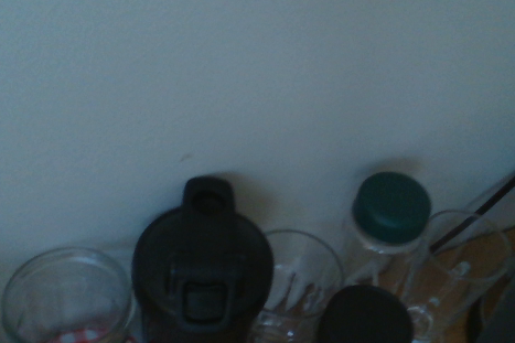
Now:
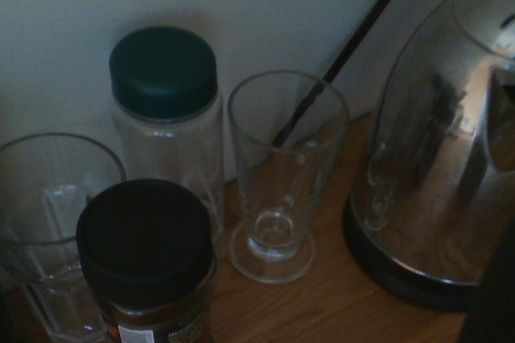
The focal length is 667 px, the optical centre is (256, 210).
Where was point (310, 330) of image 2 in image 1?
out of view
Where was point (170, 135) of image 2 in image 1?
[381, 252]
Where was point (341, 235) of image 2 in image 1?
[463, 335]
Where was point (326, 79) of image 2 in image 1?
[477, 213]
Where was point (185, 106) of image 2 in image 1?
[401, 237]
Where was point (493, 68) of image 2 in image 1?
out of view
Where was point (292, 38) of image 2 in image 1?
[461, 181]
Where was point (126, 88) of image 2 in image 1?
[362, 218]
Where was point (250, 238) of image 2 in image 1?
hidden
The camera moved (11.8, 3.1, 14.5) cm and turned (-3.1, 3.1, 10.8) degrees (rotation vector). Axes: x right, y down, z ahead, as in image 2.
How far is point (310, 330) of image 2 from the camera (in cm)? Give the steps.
Same point in image 1: out of view, so can't triangulate
Estimated depth: about 48.4 cm
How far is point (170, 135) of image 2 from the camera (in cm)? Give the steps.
Same point in image 1: (381, 252)
Lens distortion: small
Without the rotation = (381, 252) rotated by (3.1, -3.1, -10.8) degrees = (346, 195)
Parallax in x = 346 - 170 = 176 px
Pixels from centre = 346 - 256 = 90 px
Depth = (focal length * move right - pixels from centre * move ahead) / parallax = (667 * 11.8 - 90 * 14.5) / 176 = (7870.6 - 1305) / 176 = 6565.6 / 176 = 37.3 cm
